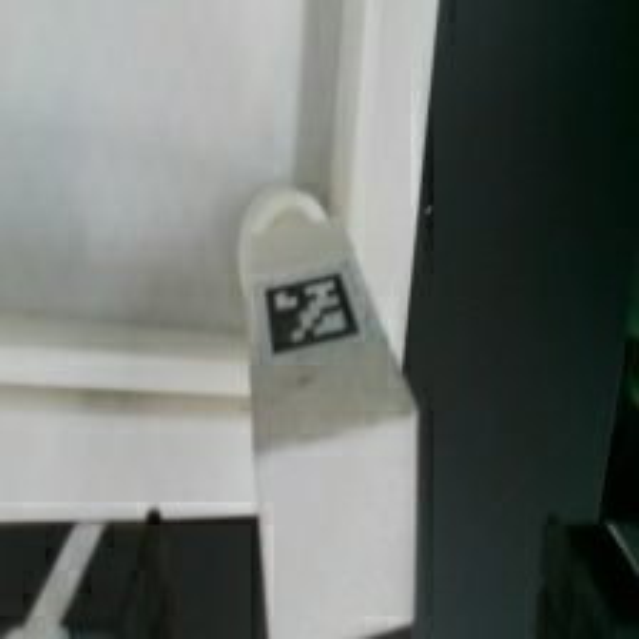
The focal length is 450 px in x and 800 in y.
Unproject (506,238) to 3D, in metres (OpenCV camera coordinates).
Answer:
(0.087, -0.020, 0.215)

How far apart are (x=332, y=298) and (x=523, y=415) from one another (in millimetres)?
159

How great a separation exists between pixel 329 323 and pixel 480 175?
12.9cm

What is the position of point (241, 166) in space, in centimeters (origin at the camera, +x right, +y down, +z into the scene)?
(-3.1, -3.1, 17.0)

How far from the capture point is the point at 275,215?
0.150 m

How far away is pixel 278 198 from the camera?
15.0 centimetres

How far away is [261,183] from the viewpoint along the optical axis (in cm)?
17.3

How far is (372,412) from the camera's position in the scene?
0.279 feet

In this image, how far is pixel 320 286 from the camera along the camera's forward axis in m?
0.115

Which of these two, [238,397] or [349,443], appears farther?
[238,397]

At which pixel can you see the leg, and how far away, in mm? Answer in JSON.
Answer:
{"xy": [309, 358], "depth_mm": 97}

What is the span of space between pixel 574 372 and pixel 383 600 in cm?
19.1

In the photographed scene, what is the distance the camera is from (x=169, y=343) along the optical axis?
155 mm

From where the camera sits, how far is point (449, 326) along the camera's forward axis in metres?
0.211

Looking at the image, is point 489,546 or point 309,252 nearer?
point 309,252

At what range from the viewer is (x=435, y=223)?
0.664 feet

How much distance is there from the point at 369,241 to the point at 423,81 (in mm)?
37

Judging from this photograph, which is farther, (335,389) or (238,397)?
(238,397)

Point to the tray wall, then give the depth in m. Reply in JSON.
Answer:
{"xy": [372, 144], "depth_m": 0.158}
